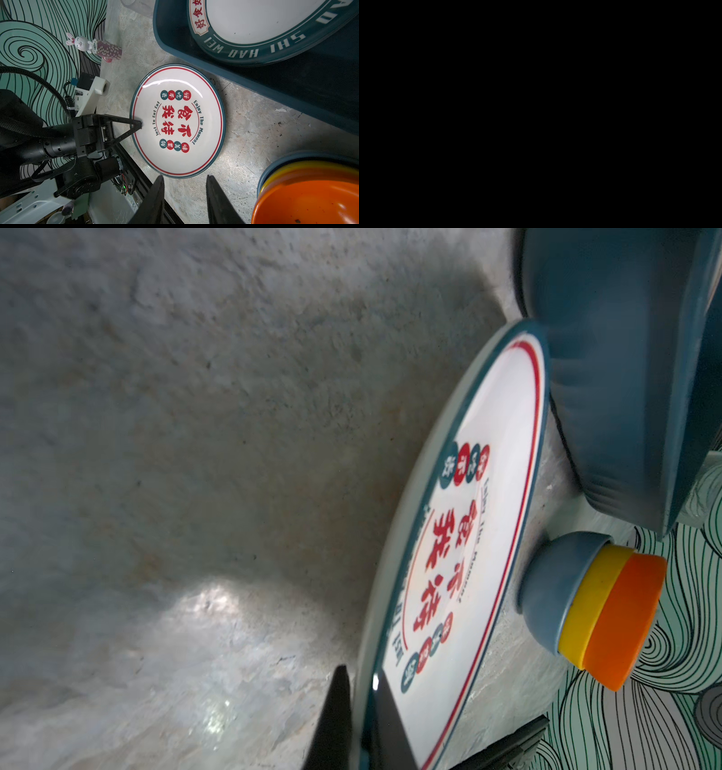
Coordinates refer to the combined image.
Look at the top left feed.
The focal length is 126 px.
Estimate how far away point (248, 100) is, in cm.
18.7
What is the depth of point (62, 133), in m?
0.219
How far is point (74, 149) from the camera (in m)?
0.226
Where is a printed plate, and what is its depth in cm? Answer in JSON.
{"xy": [177, 120], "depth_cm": 25.3}
